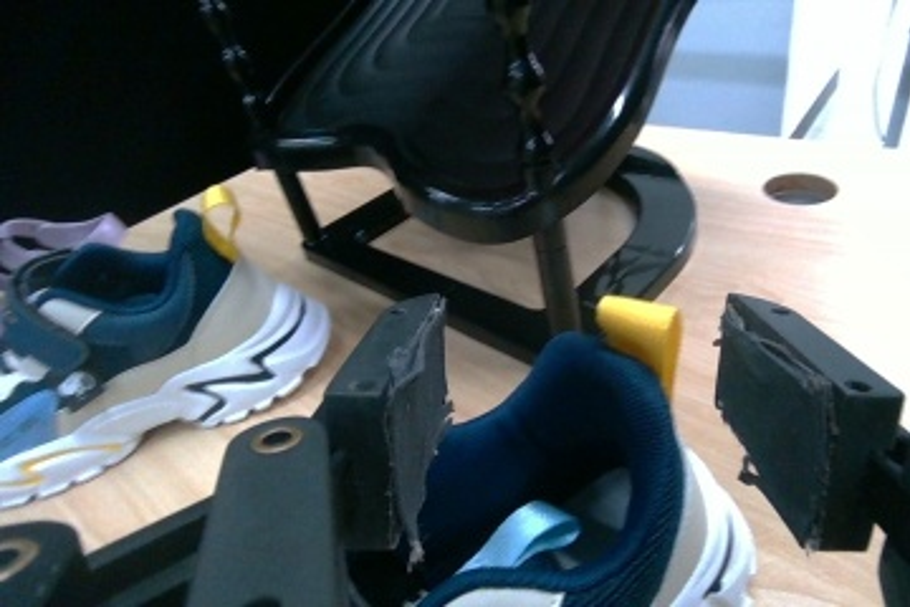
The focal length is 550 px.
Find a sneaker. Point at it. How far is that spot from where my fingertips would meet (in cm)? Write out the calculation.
Where the fingertips would meet: at (578, 334), depth ≈ 11.2 cm
Sneaker: at (157, 337), depth ≈ 26.2 cm
Forward = object depth − fingertip depth = 26.2 − 11.2 = 15.0 cm
Right of the fingertips ≈ -19.0 cm
Down from the fingertips ≈ 1.0 cm
Straight-line distance = √(forward² + right² + down²) = √(15.0² + (-19.0)² + 1.0²) = 24.2 cm
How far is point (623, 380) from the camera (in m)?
0.14
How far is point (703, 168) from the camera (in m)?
0.44
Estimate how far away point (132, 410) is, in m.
0.28
